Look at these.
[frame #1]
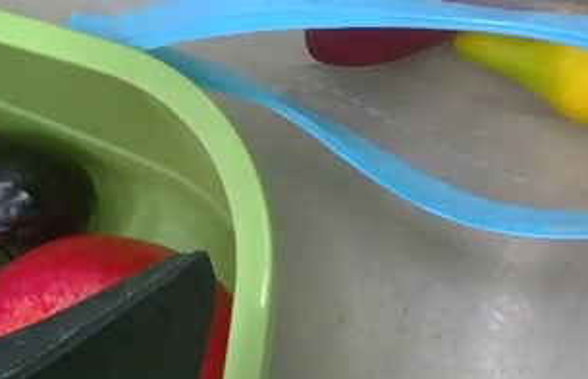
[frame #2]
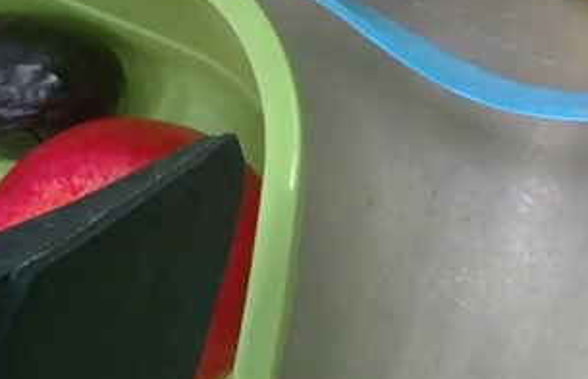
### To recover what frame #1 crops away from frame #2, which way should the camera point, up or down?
Down.

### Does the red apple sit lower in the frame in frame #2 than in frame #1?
No.

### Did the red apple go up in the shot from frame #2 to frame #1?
No.

